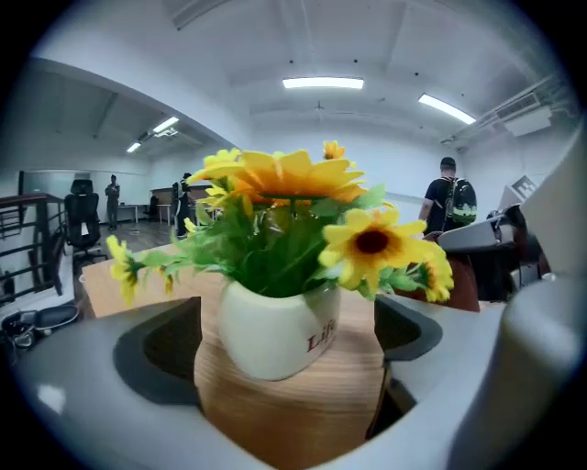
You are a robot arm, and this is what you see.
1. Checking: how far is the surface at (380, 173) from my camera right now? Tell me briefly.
About 2.67 m from the camera.
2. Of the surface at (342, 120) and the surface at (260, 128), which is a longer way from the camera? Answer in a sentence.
The surface at (260, 128) is further.
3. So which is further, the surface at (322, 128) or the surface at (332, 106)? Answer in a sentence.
The more distant is the surface at (322, 128).
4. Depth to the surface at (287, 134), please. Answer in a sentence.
The camera is 2.94 m from the surface at (287, 134).
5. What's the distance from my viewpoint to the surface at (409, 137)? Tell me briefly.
About 2.30 m.
